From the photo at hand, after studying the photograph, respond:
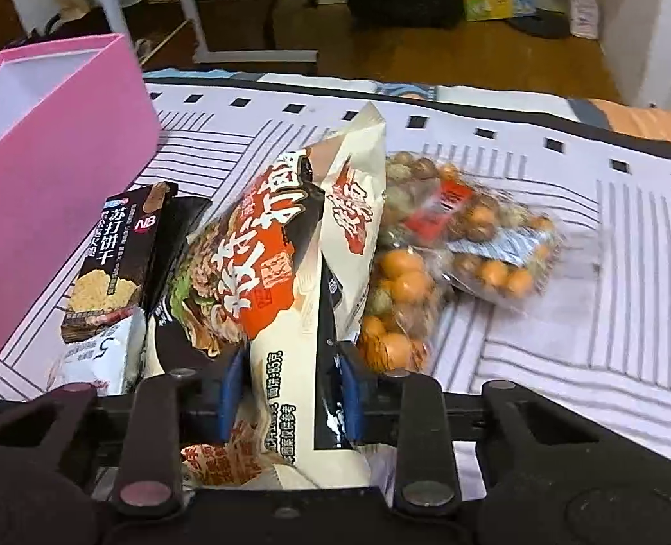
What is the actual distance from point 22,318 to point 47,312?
0.068 ft

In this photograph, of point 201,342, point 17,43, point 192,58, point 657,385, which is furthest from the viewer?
point 192,58

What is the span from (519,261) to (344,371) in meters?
0.152

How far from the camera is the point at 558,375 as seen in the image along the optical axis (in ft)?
0.734

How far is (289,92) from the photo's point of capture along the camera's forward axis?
1.371ft

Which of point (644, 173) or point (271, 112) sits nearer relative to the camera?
point (644, 173)

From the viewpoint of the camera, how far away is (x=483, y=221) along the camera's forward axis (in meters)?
0.261

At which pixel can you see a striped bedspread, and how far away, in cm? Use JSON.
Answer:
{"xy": [644, 316], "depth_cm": 23.4}

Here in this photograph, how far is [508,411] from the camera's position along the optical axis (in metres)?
0.082

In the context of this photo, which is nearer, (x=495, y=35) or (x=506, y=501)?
(x=506, y=501)

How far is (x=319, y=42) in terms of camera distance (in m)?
1.361

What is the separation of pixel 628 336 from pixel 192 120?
0.382 metres

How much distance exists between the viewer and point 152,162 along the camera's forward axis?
14.71 inches

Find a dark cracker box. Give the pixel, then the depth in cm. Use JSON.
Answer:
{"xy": [118, 251], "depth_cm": 27.4}

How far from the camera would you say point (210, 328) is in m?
0.173

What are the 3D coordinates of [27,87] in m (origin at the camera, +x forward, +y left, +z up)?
(0.394, 0.316, 0.191)

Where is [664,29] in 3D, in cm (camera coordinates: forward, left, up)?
(81.2, -79.1, 54.3)

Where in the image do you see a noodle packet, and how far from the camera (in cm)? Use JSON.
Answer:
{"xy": [285, 277], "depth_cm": 15.0}

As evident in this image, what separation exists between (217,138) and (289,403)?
1.004 feet

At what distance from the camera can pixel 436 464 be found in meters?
0.065
